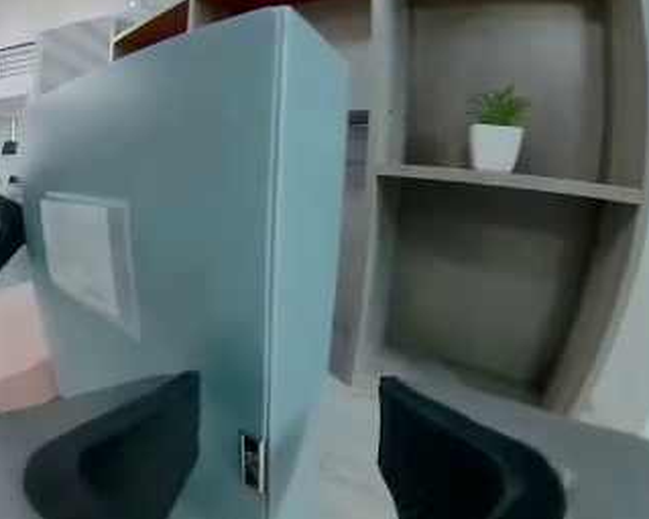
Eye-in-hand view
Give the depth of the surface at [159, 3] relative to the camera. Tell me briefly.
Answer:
134in from the camera.
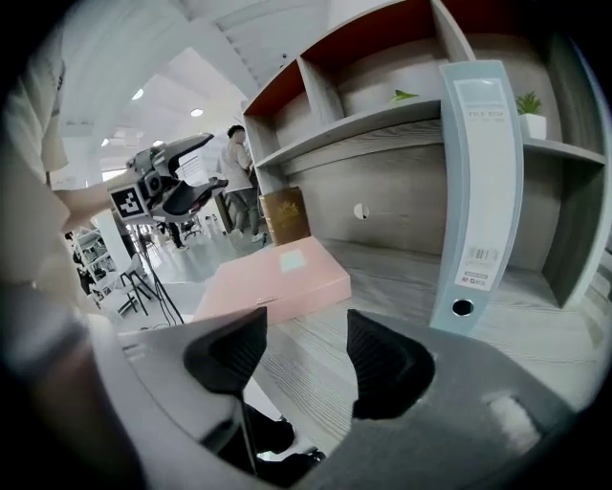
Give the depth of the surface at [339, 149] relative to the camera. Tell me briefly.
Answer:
15in from the camera.
